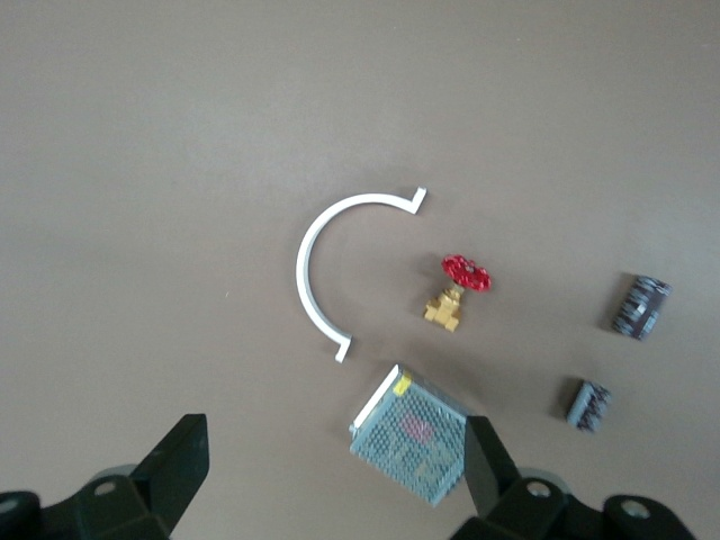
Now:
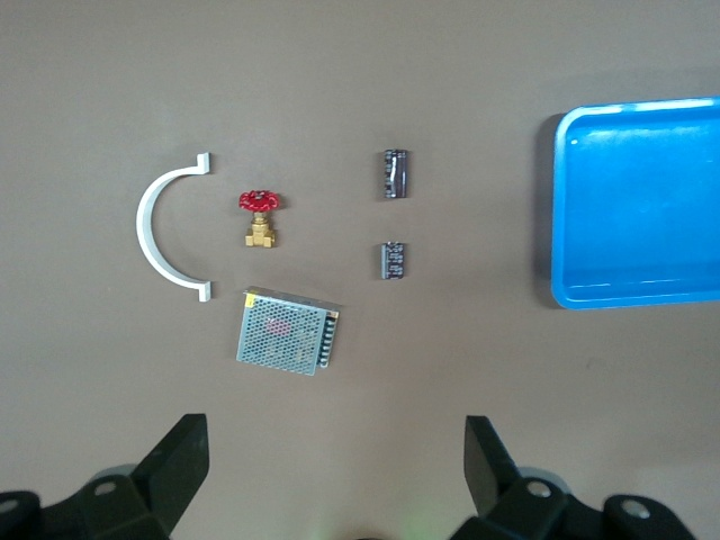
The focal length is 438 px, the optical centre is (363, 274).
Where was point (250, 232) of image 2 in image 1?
[436, 303]
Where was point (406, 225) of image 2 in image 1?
[619, 369]
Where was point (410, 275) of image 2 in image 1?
[595, 428]
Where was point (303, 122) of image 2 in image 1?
[554, 200]
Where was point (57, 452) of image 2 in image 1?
[73, 454]
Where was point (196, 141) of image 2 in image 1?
[415, 169]
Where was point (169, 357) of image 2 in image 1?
[259, 401]
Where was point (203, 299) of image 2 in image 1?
[339, 357]
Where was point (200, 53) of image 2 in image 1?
[471, 73]
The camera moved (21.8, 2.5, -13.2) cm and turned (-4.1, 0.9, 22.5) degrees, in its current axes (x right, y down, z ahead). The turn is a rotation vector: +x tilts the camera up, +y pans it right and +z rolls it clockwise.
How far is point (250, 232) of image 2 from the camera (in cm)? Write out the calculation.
Same point in image 1: (436, 303)
Lens distortion: small
With the camera's turn undone = (436, 303) rotated by (4.1, -0.9, -22.5) degrees = (429, 244)
Parallax in x = 429 - 250 = 179 px
Pixels from centre = 429 - 363 = 66 px
Depth = (focal length × move right - pixels from centre × move ahead) / parallax = (438 × 21.8 - 66 × (-13.2)) / 179 = (9548.4 - (-871.2)) / 179 = 10419.6 / 179 = 58.2 cm
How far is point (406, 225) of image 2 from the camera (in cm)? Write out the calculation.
Same point in image 1: (619, 369)
Lens distortion: small
With the camera's turn undone = (619, 369) rotated by (4.1, -0.9, -22.5) degrees = (619, 235)
Parallax in x = 619 - 406 = 213 px
Pixels from centre = 619 - 363 = 256 px
Depth = (focal length × move right - pixels from centre × move ahead) / parallax = (438 × 21.8 - 256 × (-13.2)) / 213 = (9548.4 - (-3379.2)) / 213 = 12927.6 / 213 = 60.7 cm
